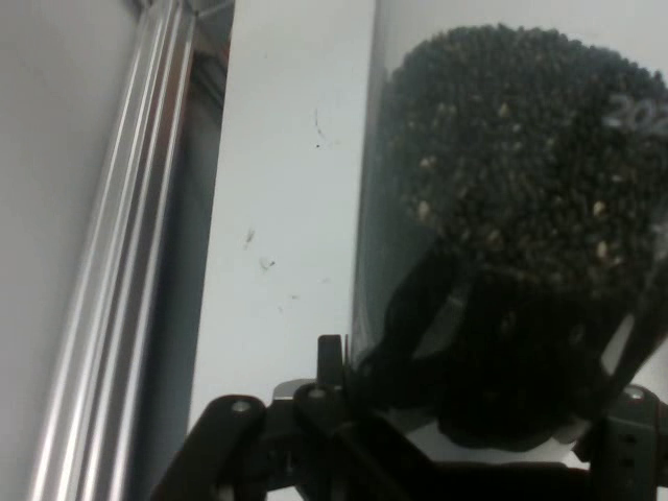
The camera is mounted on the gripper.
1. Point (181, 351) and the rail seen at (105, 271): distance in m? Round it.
~0.11 m
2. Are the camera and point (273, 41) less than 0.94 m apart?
yep
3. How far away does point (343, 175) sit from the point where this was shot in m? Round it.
~0.50 m
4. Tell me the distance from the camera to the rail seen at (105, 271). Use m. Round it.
~0.62 m
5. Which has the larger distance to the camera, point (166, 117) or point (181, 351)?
point (166, 117)
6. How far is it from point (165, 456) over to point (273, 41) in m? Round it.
~0.42 m
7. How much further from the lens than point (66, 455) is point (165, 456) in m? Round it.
~0.09 m
